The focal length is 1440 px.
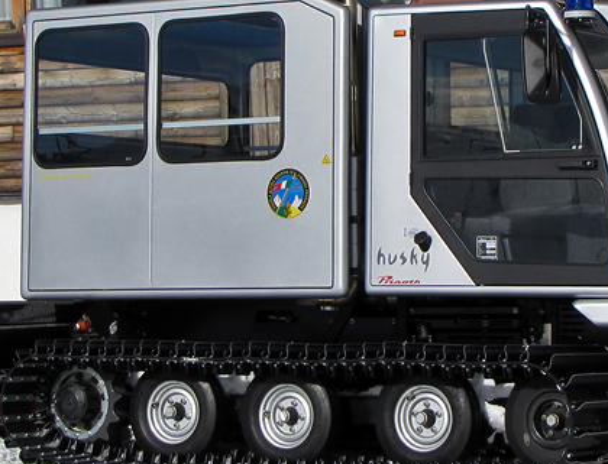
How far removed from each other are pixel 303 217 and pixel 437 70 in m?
1.16

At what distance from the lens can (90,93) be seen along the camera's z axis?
911 cm

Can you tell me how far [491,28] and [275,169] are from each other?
153cm

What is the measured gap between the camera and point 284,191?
331 inches

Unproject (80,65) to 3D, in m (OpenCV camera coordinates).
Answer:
(-1.42, -1.06, 9.24)

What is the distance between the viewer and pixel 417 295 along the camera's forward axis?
8142 mm

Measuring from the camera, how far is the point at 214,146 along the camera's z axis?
28.5ft

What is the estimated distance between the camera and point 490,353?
7.82m

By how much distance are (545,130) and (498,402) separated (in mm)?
1658

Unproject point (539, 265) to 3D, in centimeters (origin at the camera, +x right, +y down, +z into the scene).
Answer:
(126, 18, 768)

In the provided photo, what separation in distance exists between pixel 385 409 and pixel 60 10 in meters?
3.36

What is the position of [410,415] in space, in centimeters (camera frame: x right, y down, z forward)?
(61, 105, 828)

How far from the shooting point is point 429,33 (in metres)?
8.08

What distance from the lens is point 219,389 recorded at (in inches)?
354

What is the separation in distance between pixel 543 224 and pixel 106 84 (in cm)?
298

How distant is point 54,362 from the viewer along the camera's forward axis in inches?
370

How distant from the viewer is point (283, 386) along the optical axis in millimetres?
8671

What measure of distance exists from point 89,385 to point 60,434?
0.39 metres
